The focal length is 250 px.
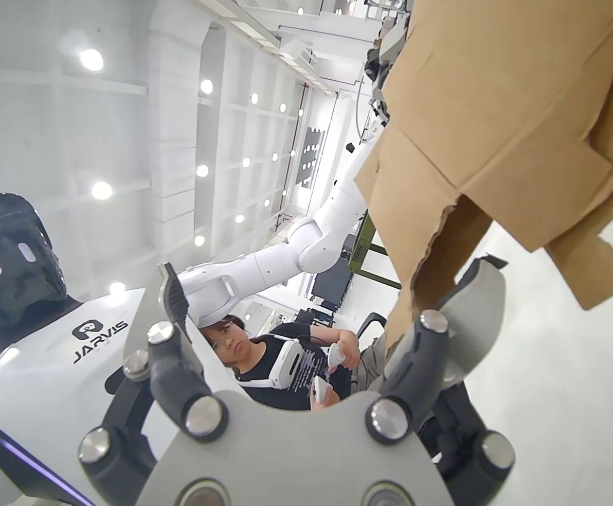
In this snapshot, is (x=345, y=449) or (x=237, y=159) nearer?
(x=345, y=449)

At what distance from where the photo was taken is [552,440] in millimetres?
195

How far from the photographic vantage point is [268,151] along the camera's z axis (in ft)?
18.129

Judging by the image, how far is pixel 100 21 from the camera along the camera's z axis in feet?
8.285

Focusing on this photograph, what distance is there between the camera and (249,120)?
4.745m

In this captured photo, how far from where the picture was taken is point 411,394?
0.065 m

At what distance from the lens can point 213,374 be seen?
37.6cm

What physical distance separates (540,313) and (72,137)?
424.1cm

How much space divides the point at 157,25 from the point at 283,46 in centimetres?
204.0

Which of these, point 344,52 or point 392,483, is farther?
point 344,52

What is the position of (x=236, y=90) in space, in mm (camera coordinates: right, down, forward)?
(-1285, -2969, 4251)

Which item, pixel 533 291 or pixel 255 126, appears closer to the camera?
pixel 533 291

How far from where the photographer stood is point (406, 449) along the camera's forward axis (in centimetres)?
5.4

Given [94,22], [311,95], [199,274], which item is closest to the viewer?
[199,274]

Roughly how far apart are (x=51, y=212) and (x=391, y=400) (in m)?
4.165

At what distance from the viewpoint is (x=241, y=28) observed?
11.918 ft

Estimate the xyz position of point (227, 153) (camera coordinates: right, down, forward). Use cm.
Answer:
(-151.1, -192.0, 456.5)

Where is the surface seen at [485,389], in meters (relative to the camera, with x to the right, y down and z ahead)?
(0.238, 0.183, 0.311)

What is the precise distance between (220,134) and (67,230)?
2740 mm

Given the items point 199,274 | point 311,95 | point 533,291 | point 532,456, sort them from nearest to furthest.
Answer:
1. point 532,456
2. point 533,291
3. point 199,274
4. point 311,95

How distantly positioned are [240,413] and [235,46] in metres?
5.376

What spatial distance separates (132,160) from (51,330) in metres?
4.095

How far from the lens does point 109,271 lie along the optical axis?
3639mm
